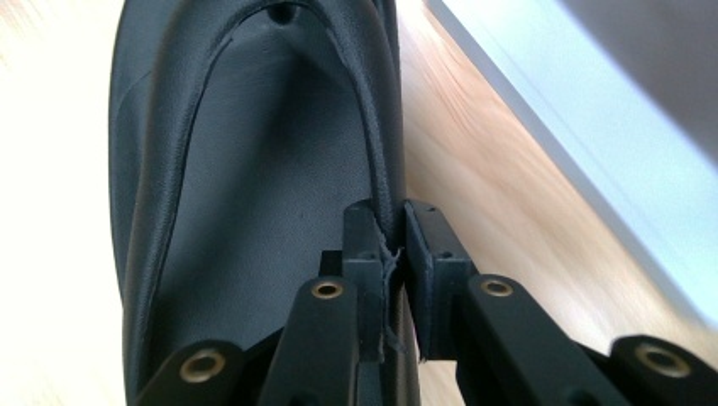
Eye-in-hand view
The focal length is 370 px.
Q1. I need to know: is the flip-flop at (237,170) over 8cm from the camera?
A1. Yes

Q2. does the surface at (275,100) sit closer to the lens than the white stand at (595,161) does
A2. Yes

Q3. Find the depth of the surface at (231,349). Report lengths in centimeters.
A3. 6.1cm

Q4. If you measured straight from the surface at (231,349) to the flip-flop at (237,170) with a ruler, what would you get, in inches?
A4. 3.9in

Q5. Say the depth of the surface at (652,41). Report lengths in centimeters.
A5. 20.0cm

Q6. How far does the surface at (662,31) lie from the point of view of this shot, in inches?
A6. 7.9in

